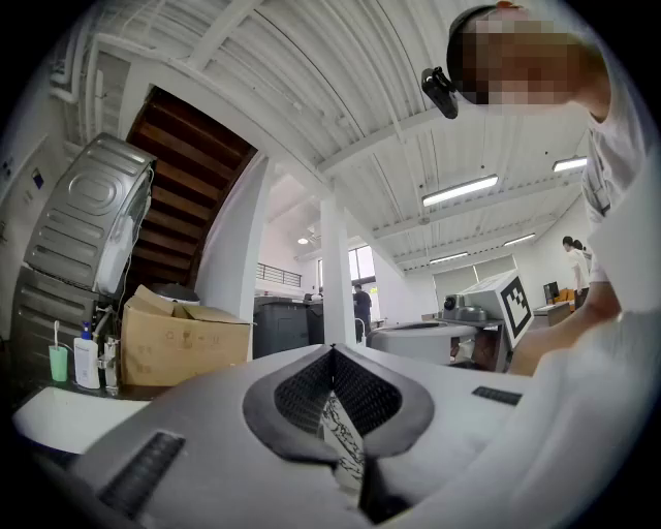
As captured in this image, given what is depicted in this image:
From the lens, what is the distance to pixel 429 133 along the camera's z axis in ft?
4.423

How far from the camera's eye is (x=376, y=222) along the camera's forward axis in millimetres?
3103

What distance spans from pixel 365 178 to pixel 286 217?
204.6 cm

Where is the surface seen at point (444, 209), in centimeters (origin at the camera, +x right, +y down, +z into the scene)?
(223.8, -107.6, 258.1)

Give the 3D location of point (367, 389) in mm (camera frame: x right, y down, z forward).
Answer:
(19, 65, 67)

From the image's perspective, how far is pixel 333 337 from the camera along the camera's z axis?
144.1cm

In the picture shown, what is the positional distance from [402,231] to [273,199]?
2731 millimetres

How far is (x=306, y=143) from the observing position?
1556mm

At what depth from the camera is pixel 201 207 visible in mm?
1542

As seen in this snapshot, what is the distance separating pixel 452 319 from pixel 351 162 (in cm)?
198.3

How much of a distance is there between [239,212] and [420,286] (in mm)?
5758

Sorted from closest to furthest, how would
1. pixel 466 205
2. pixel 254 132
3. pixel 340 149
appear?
pixel 254 132, pixel 340 149, pixel 466 205

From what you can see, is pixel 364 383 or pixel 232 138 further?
pixel 232 138

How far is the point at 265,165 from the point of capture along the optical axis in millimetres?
1384

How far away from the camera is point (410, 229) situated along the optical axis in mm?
2950

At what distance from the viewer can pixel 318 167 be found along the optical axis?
1.813 meters

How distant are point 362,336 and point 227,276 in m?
1.735

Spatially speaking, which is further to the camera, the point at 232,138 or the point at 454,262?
the point at 454,262

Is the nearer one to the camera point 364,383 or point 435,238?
point 364,383

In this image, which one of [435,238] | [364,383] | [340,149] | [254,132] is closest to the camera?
[364,383]

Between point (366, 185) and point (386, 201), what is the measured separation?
555mm

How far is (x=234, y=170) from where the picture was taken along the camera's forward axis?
150.4 cm

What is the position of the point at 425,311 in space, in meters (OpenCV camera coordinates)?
(3.321, 1.691, 4.894)
